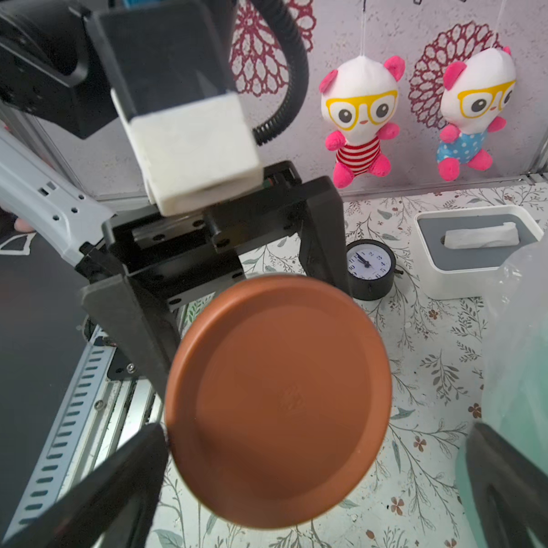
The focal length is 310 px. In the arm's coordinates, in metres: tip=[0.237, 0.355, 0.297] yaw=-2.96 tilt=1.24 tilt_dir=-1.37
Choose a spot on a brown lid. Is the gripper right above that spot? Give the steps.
Brown lid: pixel (280, 387)
Where the gripper would land: (320, 454)
Gap right in the picture ≈ -0.013 m
Gap up in the picture ≈ 0.014 m
Picture right, in the arm's axes = (cos(yaw), sin(yaw)) = (cos(-2.96), sin(-2.96)) = (-0.984, -0.181)
Picture up, in the arm's axes = (-sin(yaw), cos(yaw)) = (0.181, -0.984)
Move = gap right × picture right + gap up × picture up = -0.013 × (-0.984, -0.181) + 0.014 × (0.181, -0.984) = (0.015, -0.011) m
New position = tip + move = (0.237, 0.355) + (0.015, -0.011) = (0.252, 0.344) m
Length of the move = √(0.015² + (-0.011)²) = 0.019 m
Lined up (within 0.02 m)? 0.019 < 0.02, so yes
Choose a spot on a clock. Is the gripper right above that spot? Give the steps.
Clock: pixel (371, 261)
Where the gripper would land: (320, 454)
Gap right in the picture ≈ 0.069 m
Gap up in the picture ≈ 0.311 m
Picture right, in the arm's axes = (cos(yaw), sin(yaw)) = (cos(-2.96), sin(-2.96)) = (-0.984, -0.181)
Picture up, in the arm's axes = (-sin(yaw), cos(yaw)) = (0.181, -0.984)
Move = gap right × picture right + gap up × picture up = 0.069 × (-0.984, -0.181) + 0.311 × (0.181, -0.984) = (-0.012, -0.319) m
New position = tip + move = (0.237, 0.355) + (-0.012, -0.319) = (0.225, 0.036) m
Length of the move = √((-0.012)² + (-0.319)²) = 0.319 m
Lined up (within 0.02 m)? 0.319 ≥ 0.02, so no
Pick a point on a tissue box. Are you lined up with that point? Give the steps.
Tissue box: pixel (456, 272)
Where the gripper would land: (320, 454)
Gap right in the picture ≈ 0.179 m
Gap up in the picture ≈ 0.263 m
Picture right, in the arm's axes = (cos(yaw), sin(yaw)) = (cos(-2.96), sin(-2.96)) = (-0.984, -0.181)
Picture up, in the arm's axes = (-sin(yaw), cos(yaw)) = (0.181, -0.984)
Move = gap right × picture right + gap up × picture up = 0.179 × (-0.984, -0.181) + 0.263 × (0.181, -0.984) = (-0.129, -0.291) m
New position = tip + move = (0.237, 0.355) + (-0.129, -0.291) = (0.108, 0.064) m
Length of the move = √((-0.129)² + (-0.291)²) = 0.318 m
Lined up (within 0.02 m)? 0.318 ≥ 0.02, so no
